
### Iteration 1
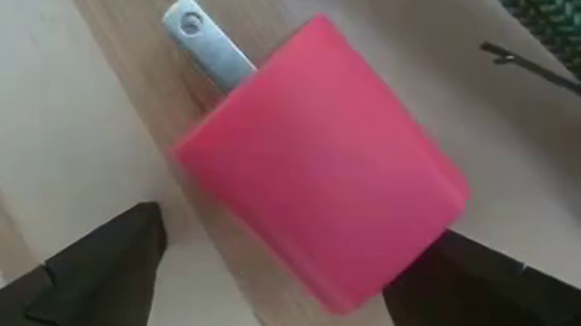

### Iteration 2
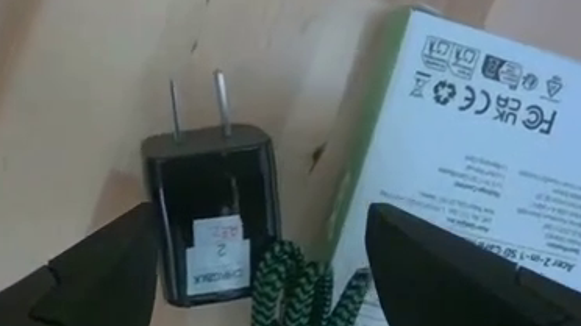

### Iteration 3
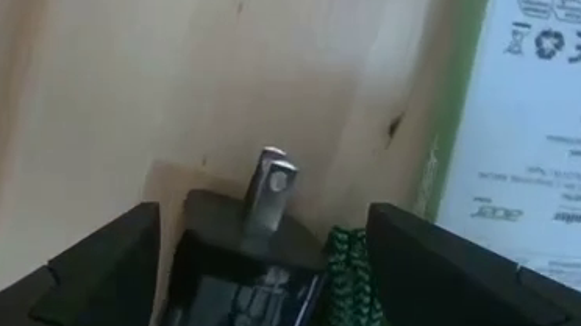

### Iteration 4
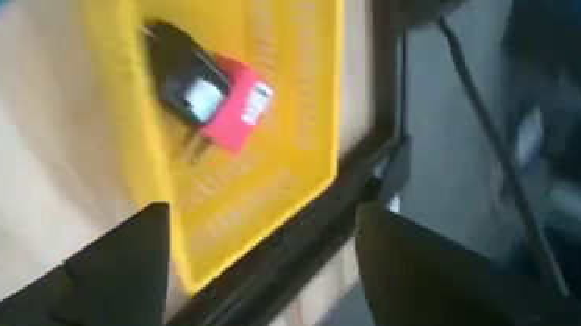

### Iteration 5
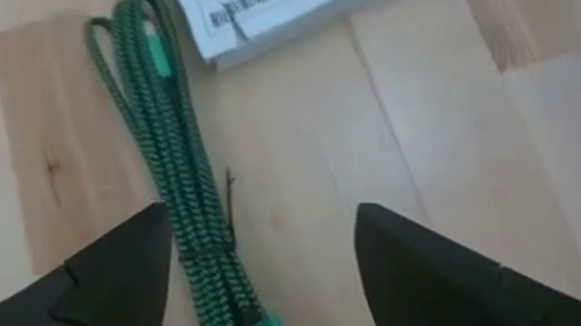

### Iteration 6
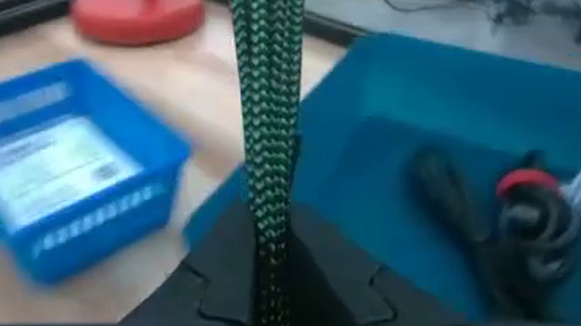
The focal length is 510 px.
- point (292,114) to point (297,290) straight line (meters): 0.03
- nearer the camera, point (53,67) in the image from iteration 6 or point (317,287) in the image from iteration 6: point (317,287) in the image from iteration 6
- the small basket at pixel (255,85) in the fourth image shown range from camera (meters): 0.24
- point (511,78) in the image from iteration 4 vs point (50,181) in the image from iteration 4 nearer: point (50,181) in the image from iteration 4
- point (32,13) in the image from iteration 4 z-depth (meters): 0.18
